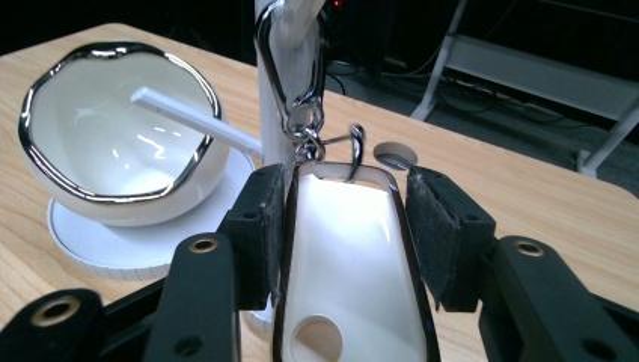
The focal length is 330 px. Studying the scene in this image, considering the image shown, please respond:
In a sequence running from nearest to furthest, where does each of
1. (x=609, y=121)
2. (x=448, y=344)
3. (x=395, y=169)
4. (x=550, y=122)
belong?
(x=448, y=344) < (x=395, y=169) < (x=609, y=121) < (x=550, y=122)

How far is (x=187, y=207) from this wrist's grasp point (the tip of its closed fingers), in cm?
16.8

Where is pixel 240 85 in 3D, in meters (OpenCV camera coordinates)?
(-0.108, -0.131, 0.450)

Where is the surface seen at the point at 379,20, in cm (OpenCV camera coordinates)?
(27.3, -72.7, 148.1)

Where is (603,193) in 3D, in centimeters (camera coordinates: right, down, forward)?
(30.5, 1.4, 34.8)

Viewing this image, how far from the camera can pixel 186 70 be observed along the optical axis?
0.796 feet

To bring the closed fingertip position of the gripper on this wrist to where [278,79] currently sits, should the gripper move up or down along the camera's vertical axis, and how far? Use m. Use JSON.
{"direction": "up", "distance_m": 0.038}

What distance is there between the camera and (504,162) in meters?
0.374

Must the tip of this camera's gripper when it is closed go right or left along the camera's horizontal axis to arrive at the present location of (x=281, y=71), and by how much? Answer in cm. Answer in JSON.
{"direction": "left", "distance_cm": 2.1}

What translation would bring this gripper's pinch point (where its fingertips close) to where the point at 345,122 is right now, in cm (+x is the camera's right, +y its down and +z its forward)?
(2.4, -7.8, 29.2)

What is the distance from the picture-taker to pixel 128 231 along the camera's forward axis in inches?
9.94

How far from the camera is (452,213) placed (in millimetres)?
75

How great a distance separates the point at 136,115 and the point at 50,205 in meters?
0.098

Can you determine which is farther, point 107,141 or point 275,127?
point 107,141

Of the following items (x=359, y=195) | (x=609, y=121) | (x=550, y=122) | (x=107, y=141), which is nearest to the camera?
(x=359, y=195)

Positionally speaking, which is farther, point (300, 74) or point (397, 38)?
point (397, 38)

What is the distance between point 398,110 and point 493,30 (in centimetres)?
56.5

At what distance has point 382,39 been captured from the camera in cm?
149.1

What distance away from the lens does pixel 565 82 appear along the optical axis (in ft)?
4.282

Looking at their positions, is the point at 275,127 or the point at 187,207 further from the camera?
the point at 187,207

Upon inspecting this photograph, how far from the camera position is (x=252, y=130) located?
37.7 centimetres

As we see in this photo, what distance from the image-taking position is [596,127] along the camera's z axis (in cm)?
169.0

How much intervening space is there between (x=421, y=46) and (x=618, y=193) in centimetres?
173.0

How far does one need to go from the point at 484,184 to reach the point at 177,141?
1.001ft

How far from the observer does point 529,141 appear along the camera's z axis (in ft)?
5.115

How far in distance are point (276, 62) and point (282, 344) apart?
77 millimetres
